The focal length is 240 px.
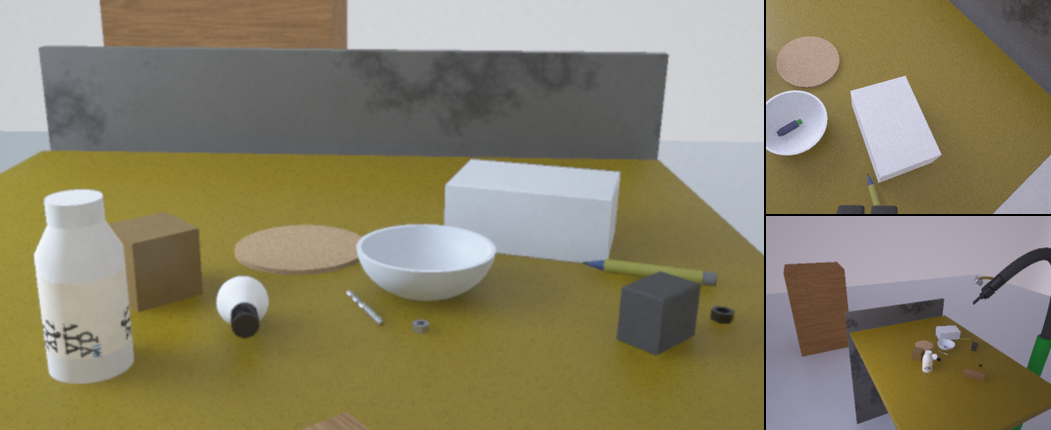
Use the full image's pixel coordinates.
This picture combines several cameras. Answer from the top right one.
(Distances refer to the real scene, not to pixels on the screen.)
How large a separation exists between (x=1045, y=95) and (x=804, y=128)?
0.42 meters

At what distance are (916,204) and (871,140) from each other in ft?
0.37

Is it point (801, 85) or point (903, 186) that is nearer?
point (903, 186)

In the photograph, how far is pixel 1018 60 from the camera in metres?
0.53

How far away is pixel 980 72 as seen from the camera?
45.4cm

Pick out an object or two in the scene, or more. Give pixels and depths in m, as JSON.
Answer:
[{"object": "plug", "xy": [789, 127], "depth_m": 0.339}, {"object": "coaster", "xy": [807, 62], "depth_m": 0.399}, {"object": "pen", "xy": [873, 192], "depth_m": 0.325}, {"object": "bowl", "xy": [786, 114], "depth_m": 0.354}, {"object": "box", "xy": [893, 128], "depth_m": 0.323}]

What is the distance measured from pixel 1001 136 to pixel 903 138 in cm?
18.1

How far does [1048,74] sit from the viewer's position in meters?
0.49

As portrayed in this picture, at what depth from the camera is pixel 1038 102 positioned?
1.461ft

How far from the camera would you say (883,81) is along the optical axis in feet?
1.35

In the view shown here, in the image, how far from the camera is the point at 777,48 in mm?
405

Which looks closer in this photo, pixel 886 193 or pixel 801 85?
pixel 886 193

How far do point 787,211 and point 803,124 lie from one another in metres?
0.12

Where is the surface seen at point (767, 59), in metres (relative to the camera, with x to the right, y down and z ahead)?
(-0.240, -0.081, 0.393)

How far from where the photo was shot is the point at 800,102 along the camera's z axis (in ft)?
1.17

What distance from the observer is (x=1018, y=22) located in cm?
47.9

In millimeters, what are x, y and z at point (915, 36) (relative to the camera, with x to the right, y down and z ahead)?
(13, -136, 465)
